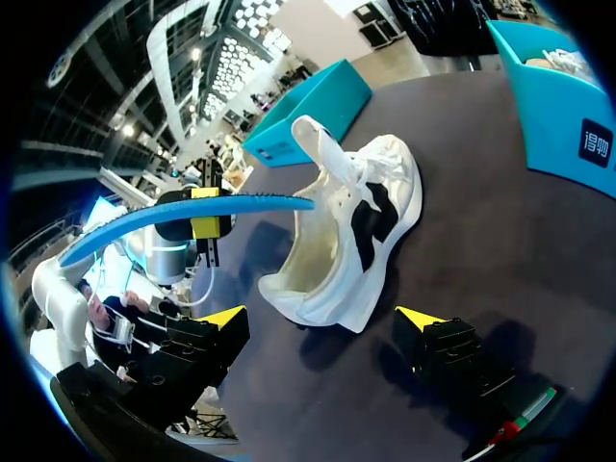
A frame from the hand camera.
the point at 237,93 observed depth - 540.2 cm
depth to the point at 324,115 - 41.6 cm
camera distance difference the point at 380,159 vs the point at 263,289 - 3.7 cm
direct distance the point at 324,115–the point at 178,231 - 39.3 cm
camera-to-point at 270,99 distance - 581.8 cm
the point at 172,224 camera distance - 20.8 cm
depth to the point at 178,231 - 21.5 cm
